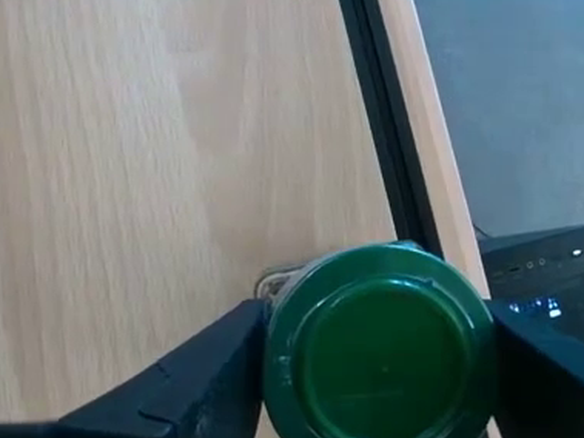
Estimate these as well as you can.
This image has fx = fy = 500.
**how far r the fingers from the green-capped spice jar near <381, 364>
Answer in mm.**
22 millimeters

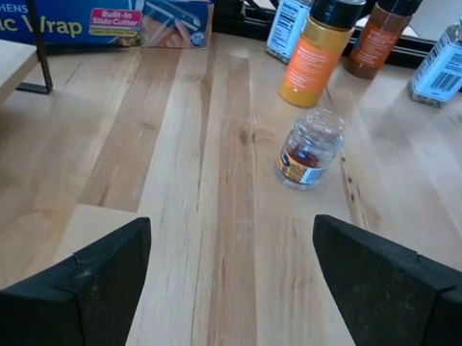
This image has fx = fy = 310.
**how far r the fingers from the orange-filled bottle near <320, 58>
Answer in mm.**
265 millimeters

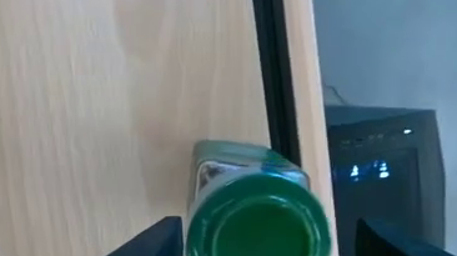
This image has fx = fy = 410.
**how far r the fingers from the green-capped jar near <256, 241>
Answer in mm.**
10 millimeters

